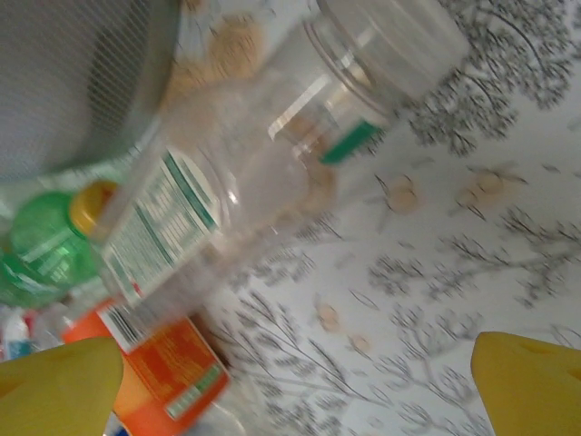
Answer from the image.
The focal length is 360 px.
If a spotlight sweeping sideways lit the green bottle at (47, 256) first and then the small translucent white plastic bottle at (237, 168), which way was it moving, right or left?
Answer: right
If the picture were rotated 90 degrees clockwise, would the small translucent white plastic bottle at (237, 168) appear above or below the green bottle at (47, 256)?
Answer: below
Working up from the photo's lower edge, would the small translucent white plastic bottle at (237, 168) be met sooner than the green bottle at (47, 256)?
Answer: no
